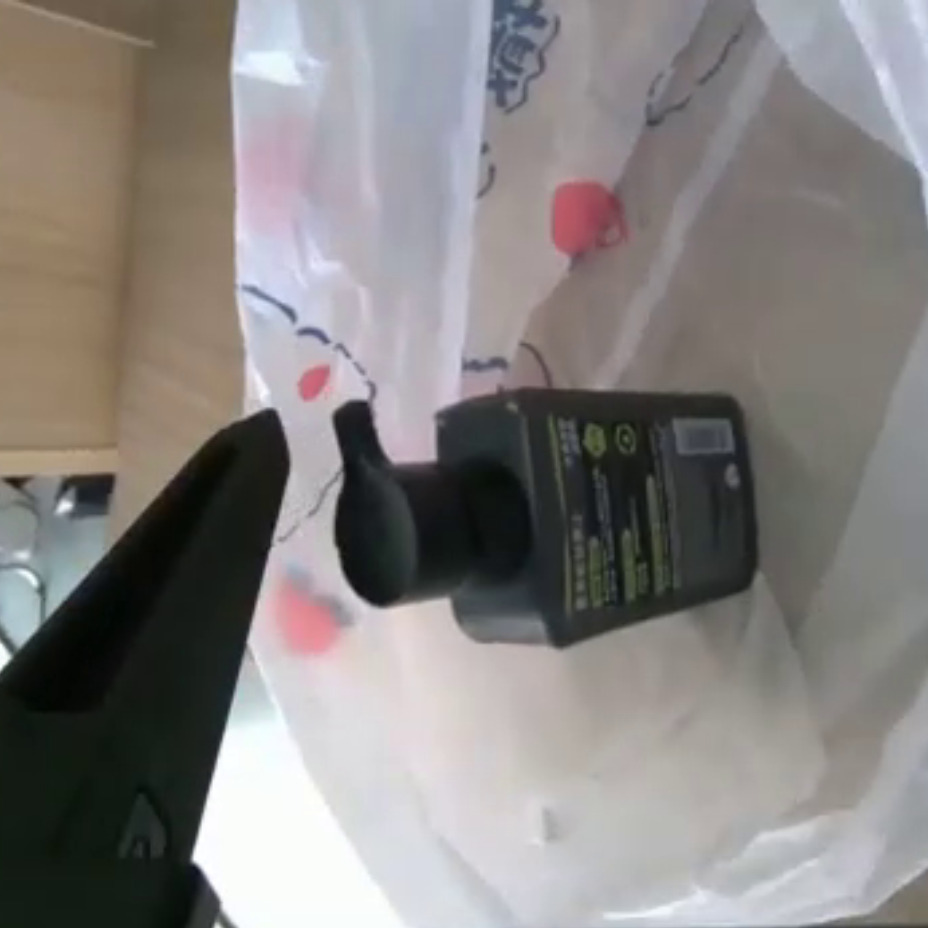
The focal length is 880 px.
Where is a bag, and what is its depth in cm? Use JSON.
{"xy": [784, 202], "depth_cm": 26.2}
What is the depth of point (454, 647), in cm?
29.1
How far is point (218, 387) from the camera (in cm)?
50.0
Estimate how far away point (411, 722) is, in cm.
27.7
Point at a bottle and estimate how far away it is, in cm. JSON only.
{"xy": [575, 518], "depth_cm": 21.1}
